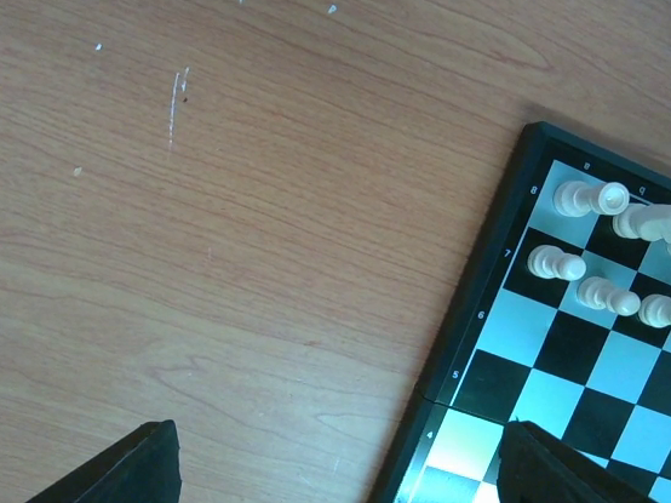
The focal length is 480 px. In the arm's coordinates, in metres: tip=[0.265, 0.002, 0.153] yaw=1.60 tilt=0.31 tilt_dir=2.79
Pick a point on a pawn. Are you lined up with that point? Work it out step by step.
Pawn: pixel (550, 262)
Spot straight below the gripper: (306, 308)
Gap right in the picture ≈ 0.108 m
Gap up in the picture ≈ 0.025 m
Picture right, in the arm's axes = (cos(yaw), sin(yaw)) = (cos(1.60), sin(1.60)) = (-0.029, 1.000)
Picture up, in the arm's axes = (-sin(yaw), cos(yaw)) = (-1.000, -0.029)
Move = gap right × picture right + gap up × picture up = 0.108 × (-0.029, 1.000) + 0.025 × (-1.000, -0.029) = (-0.028, 0.107) m
New position = tip + move = (0.265, 0.002) + (-0.028, 0.107) = (0.237, 0.109) m
Distance to move = √((-0.028)² + 0.107²) = 0.111 m
Lined up (within 0.02 m)? 0.111 ≥ 0.02, so no
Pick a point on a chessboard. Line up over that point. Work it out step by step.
Chessboard: pixel (620, 387)
Spot straight below the gripper: (306, 308)
Gap right in the picture ≈ 0.161 m
Gap up in the picture ≈ -0.042 m
Picture right, in the arm's axes = (cos(yaw), sin(yaw)) = (cos(1.60), sin(1.60)) = (-0.029, 1.000)
Picture up, in the arm's axes = (-sin(yaw), cos(yaw)) = (-1.000, -0.029)
Move = gap right × picture right + gap up × picture up = 0.161 × (-0.029, 1.000) + (-0.042) × (-1.000, -0.029) = (0.037, 0.162) m
New position = tip + move = (0.265, 0.002) + (0.037, 0.162) = (0.302, 0.164) m
Distance to move = √(0.037² + 0.162²) = 0.166 m
Lined up already (within 0.02 m)? 0.166 ≥ 0.02, so no
